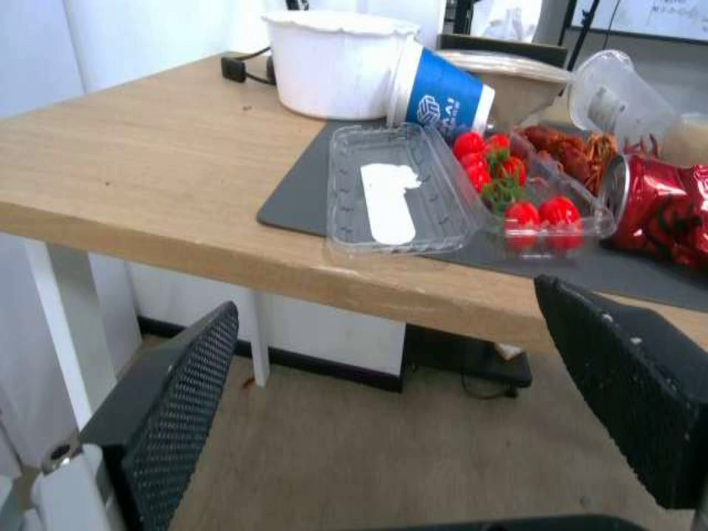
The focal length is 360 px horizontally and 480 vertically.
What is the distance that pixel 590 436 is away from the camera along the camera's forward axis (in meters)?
1.108

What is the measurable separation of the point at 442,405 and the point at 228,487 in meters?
0.649

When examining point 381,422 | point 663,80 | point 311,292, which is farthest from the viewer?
point 663,80

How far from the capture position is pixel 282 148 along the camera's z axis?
1.309ft

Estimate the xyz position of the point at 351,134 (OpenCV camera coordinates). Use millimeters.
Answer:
(-5, -116, 393)

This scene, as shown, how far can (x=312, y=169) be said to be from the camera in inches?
14.09

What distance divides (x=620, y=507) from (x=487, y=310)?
1.063 meters

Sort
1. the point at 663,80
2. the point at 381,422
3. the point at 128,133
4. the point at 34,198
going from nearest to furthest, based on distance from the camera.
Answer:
the point at 34,198, the point at 128,133, the point at 381,422, the point at 663,80

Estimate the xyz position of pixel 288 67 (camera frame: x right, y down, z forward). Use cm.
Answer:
(-8.9, -20.5, 46.6)

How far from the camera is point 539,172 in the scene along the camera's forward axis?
0.328 meters

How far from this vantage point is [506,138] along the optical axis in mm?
368

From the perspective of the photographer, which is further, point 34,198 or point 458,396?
point 458,396

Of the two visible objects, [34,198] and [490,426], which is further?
[490,426]

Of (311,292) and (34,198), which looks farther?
(34,198)

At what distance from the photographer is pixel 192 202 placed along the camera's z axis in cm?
28.9

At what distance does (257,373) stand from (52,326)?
27.92 inches

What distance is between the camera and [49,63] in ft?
2.619

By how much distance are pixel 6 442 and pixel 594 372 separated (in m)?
1.217

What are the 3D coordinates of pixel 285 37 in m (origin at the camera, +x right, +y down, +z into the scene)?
(-0.089, -0.225, 0.445)

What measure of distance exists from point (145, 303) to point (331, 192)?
1.135m

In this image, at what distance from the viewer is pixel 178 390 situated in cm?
8.5

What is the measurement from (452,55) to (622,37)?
2.407 metres

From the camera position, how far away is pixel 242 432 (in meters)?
1.013
